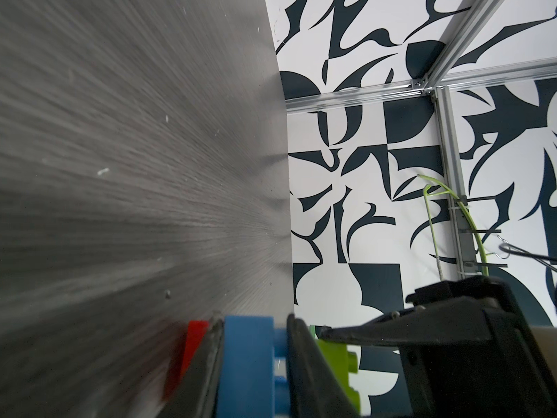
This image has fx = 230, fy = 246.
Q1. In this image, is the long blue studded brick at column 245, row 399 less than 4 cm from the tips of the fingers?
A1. yes

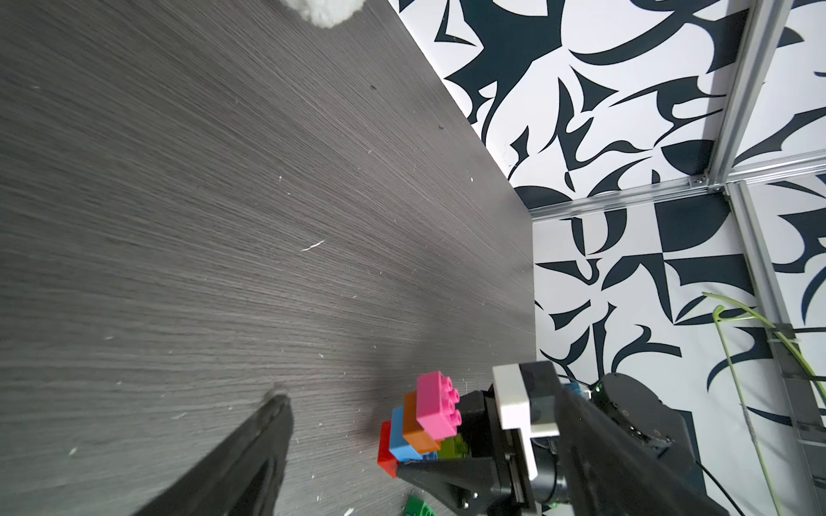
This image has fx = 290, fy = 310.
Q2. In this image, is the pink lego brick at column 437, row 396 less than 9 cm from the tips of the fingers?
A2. no

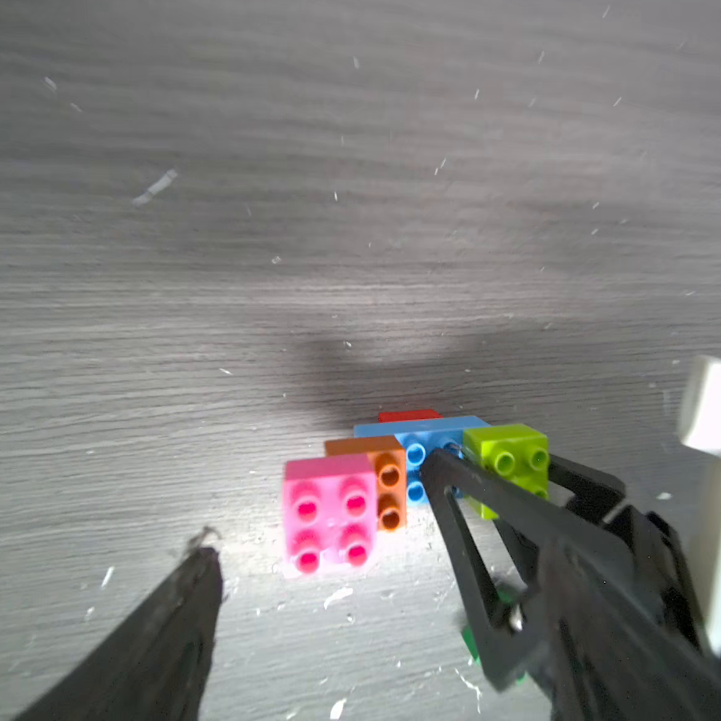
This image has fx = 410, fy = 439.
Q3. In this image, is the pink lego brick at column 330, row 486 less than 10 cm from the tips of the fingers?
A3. yes

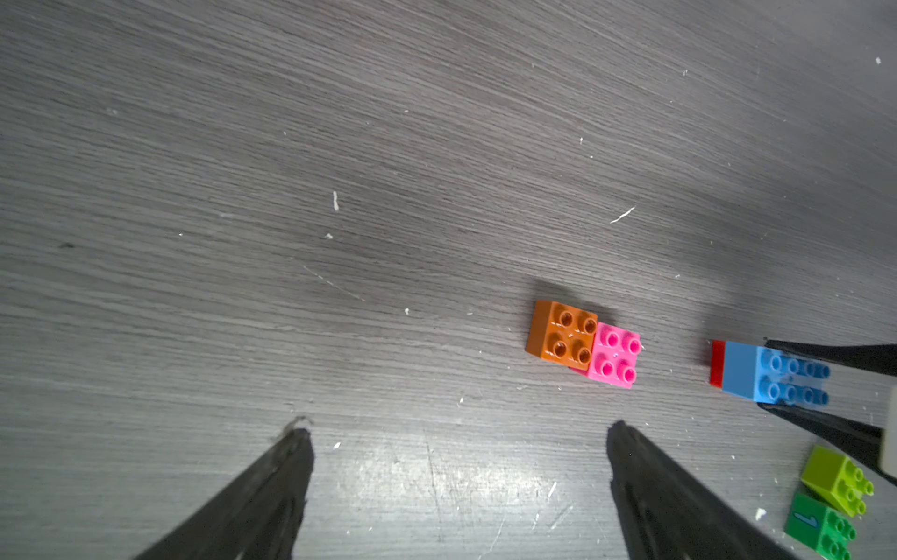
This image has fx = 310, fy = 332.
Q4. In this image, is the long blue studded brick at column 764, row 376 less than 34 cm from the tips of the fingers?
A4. yes

